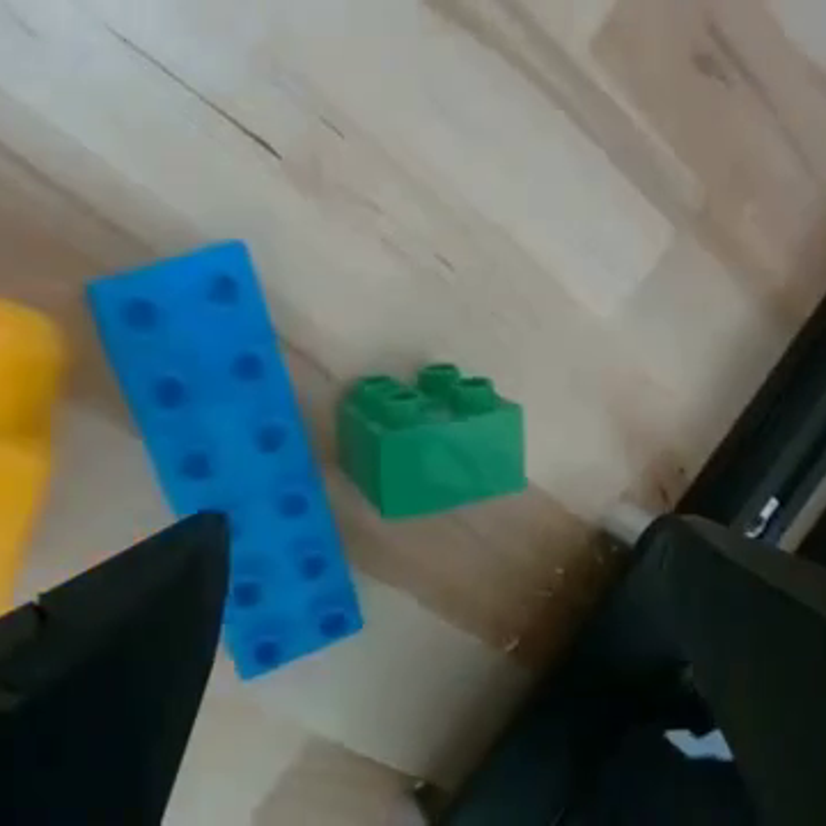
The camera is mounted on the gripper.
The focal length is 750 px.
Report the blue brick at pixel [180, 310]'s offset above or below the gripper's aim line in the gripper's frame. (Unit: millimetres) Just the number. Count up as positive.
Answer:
25
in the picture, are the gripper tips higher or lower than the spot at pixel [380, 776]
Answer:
higher
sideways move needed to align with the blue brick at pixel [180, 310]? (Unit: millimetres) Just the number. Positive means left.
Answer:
49
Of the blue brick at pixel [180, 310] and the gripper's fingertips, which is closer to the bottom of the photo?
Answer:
the gripper's fingertips
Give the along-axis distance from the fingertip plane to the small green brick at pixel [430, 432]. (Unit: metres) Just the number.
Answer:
0.045
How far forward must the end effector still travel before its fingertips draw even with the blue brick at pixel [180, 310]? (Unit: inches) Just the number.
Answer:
1.8
